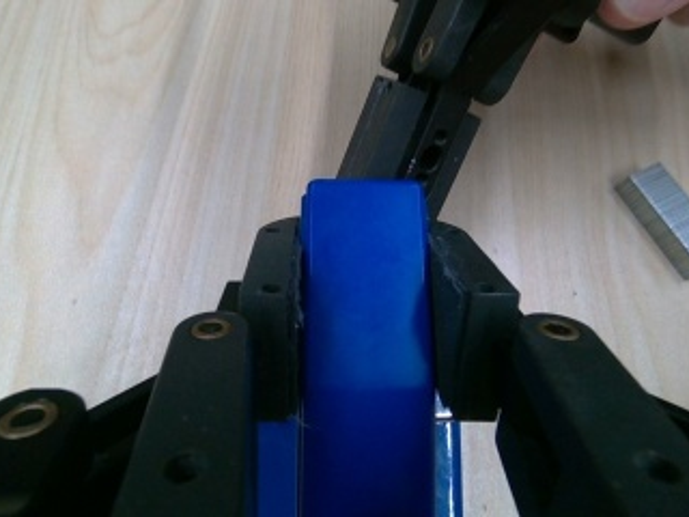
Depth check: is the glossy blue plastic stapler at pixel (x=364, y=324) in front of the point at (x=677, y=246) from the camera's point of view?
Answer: Yes.
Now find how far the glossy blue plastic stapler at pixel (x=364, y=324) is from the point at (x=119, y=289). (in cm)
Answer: Around 9.5 cm.
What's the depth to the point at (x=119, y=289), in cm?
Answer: Around 14.0 cm.
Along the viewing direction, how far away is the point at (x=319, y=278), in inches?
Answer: Around 3.1 in.
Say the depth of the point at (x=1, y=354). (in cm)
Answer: Around 13.2 cm.
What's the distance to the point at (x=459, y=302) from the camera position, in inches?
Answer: Around 2.8 in.
